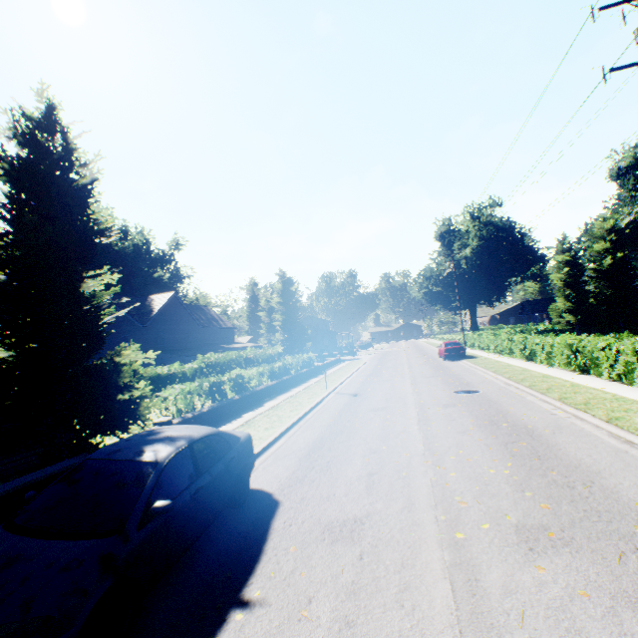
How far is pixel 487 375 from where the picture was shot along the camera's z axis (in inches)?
711

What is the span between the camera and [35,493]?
14.1 feet

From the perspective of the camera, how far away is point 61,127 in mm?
9203

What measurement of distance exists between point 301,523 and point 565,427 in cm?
748

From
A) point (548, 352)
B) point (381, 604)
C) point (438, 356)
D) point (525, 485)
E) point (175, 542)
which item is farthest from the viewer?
point (438, 356)

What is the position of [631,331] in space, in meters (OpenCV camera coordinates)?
(36.03, 1.44, 36.78)

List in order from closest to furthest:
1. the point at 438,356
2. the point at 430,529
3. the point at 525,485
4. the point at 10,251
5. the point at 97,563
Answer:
the point at 97,563
the point at 430,529
the point at 525,485
the point at 10,251
the point at 438,356

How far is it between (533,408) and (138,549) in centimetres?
1140

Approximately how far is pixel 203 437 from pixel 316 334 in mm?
70967

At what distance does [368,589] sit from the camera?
146 inches

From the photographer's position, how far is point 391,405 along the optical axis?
43.1 ft

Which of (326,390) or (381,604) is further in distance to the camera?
(326,390)

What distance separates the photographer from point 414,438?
879cm

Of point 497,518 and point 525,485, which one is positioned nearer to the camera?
point 497,518

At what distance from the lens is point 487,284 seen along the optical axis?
5334 centimetres

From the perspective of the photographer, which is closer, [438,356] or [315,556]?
[315,556]

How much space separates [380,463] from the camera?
24.1 ft

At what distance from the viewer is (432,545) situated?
434 centimetres

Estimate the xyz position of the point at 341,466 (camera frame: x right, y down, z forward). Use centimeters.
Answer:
(52, 342, 743)

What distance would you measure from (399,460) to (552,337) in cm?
1460

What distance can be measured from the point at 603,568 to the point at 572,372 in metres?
14.9

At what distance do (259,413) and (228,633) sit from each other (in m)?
10.8

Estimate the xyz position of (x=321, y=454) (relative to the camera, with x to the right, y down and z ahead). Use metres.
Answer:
(0.07, 3.55, 8.38)
